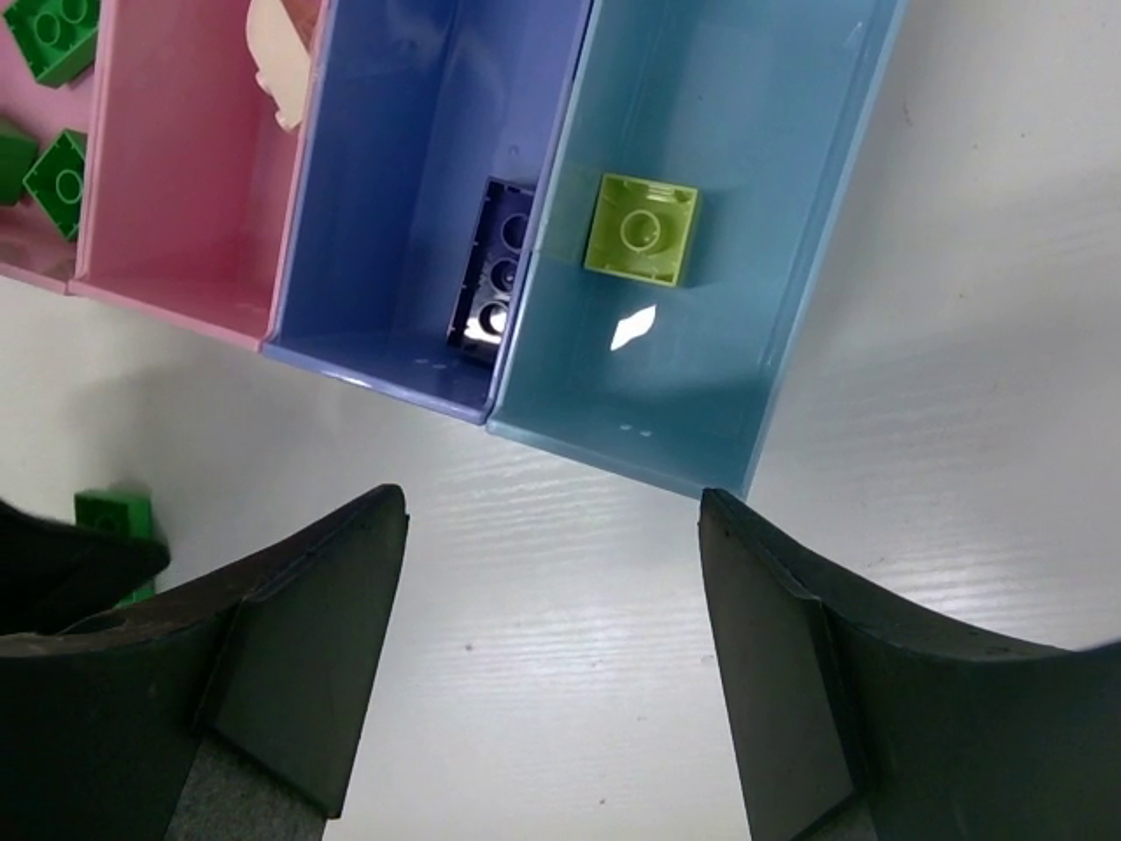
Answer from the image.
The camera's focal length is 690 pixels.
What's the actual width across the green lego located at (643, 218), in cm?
3.2
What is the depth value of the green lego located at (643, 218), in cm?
22.5
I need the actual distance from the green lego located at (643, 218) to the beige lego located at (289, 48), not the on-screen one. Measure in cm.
13.5
